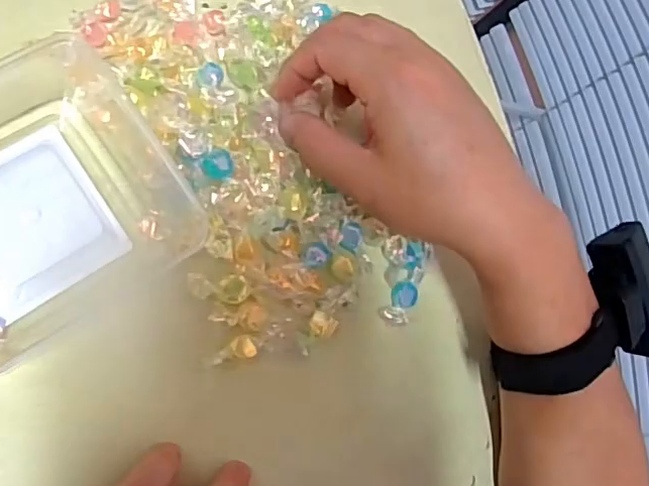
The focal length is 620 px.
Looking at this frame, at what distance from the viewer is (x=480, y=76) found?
16.40 inches

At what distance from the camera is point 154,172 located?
28.7 cm

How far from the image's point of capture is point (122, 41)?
293 mm

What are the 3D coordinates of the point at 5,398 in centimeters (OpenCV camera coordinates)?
(-13.2, 6.5, 22.9)

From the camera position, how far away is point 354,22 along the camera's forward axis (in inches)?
11.44

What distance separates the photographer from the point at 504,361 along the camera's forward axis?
0.994ft

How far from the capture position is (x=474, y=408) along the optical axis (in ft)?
1.128

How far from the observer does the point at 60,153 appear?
10.15 inches

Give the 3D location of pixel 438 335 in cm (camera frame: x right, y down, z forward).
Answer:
(6.5, 4.9, 34.2)

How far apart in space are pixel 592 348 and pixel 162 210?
221 mm

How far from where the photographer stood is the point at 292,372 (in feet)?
0.967

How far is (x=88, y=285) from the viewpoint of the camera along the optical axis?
10.10 inches

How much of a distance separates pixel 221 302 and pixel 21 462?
11.5 centimetres

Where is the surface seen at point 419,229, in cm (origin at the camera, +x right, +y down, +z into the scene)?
(4.4, -0.7, 28.2)
